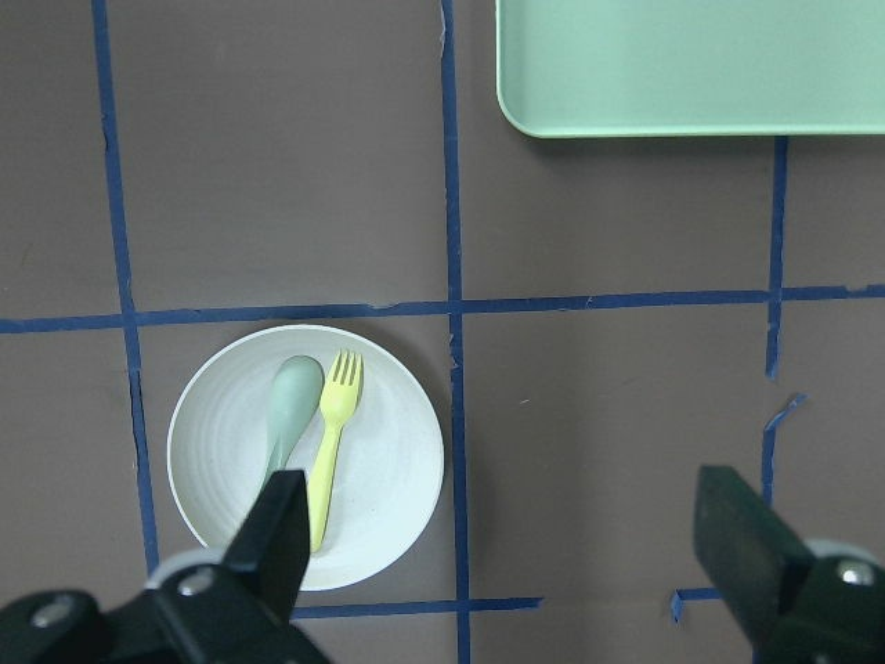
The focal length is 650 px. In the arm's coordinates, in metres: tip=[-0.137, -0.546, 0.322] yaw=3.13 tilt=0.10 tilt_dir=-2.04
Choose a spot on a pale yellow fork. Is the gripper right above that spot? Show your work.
Pale yellow fork: pixel (331, 450)
Spot straight below the gripper: (459, 333)
Gap right in the image ~ -0.095 m
Gap up in the image ~ -0.083 m
Image right, in the arm's axes = (cos(yaw), sin(yaw)) = (cos(3.13), sin(3.13)) = (-1.000, 0.012)
Image up, in the arm's axes = (-sin(yaw), cos(yaw)) = (-0.012, -1.000)
Move = gap right * image right + gap up * image up = -0.095 * (-1.000, 0.012) + (-0.083) * (-0.012, -1.000) = (0.096, 0.082) m
Target = tip + move = (-0.137, -0.546) + (0.096, 0.082) = (-0.041, -0.464) m
Distance to move = sqrt(0.096**2 + 0.082**2) = 0.126 m
Lined up (within 0.02 m)? 0.126 >= 0.02, so no
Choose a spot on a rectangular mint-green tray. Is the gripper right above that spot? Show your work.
Rectangular mint-green tray: pixel (692, 61)
Spot straight below the gripper: (459, 333)
Gap right in the image ~ 0.164 m
Gap up in the image ~ 0.190 m
Image right, in the arm's axes = (cos(yaw), sin(yaw)) = (cos(3.13), sin(3.13)) = (-1.000, 0.012)
Image up, in the arm's axes = (-sin(yaw), cos(yaw)) = (-0.012, -1.000)
Move = gap right * image right + gap up * image up = 0.164 * (-1.000, 0.012) + 0.190 * (-0.012, -1.000) = (-0.166, -0.188) m
Target = tip + move = (-0.137, -0.546) + (-0.166, -0.188) = (-0.303, -0.734) m
Distance to move = sqrt((-0.166)**2 + (-0.188)**2) = 0.251 m
Lined up (within 0.02 m)? 0.251 >= 0.02, so no
